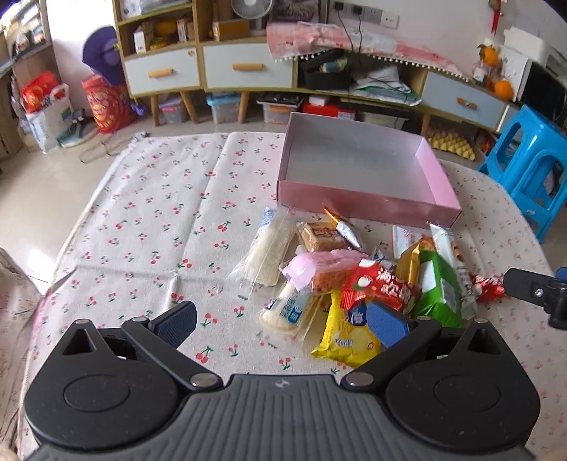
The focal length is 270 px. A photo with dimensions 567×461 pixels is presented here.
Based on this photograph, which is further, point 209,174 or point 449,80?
point 449,80

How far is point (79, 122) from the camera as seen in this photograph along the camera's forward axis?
3.600 feet

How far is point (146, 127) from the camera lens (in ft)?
3.708

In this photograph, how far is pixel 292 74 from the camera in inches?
35.35

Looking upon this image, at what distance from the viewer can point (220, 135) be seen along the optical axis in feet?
1.472

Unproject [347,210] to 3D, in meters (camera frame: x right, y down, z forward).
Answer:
(0.083, -0.038, 0.324)

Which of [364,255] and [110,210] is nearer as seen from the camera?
[364,255]

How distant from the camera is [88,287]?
0.253 meters

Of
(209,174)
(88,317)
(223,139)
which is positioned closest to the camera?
(88,317)

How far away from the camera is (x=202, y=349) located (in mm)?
224

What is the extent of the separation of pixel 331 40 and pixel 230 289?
38.94 inches

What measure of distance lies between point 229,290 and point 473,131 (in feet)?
5.472

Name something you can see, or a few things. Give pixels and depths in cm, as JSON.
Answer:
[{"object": "cherry-print cloth counter", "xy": [159, 227], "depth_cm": 31.3}, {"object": "empty pink cardboard box", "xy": [365, 204], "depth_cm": 31.1}]

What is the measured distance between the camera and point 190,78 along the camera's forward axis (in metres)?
0.917

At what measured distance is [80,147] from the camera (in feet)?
3.581

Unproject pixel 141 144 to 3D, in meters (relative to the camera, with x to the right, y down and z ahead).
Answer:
(-0.273, -0.189, 0.440)

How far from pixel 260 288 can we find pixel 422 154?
36.9 centimetres

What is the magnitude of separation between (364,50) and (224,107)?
0.658 metres
